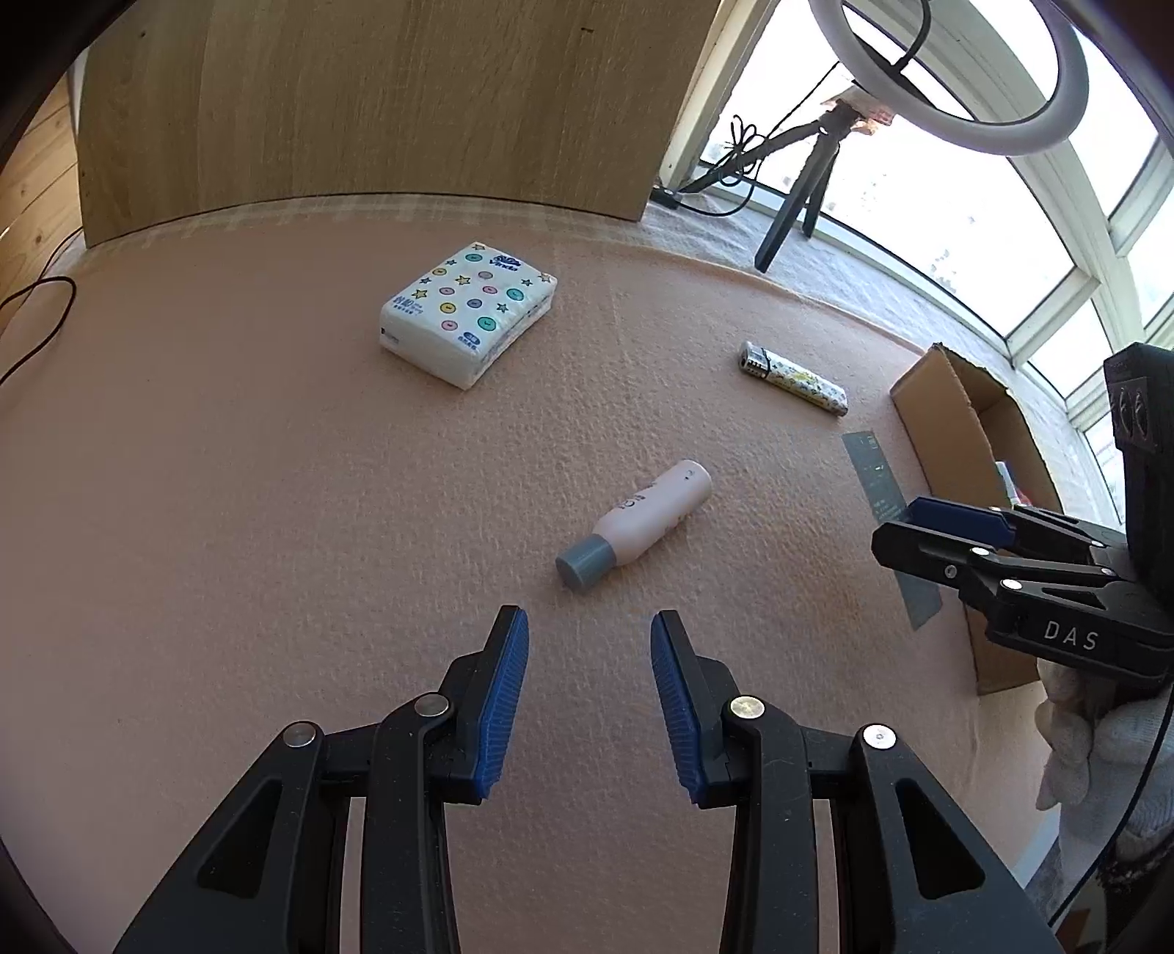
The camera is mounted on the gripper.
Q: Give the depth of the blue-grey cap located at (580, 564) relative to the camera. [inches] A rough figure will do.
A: 6 inches
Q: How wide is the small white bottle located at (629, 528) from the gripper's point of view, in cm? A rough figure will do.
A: 2 centimetres
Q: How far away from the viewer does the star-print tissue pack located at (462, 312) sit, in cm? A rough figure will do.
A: 18 centimetres
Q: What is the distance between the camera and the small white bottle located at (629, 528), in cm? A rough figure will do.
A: 16 centimetres
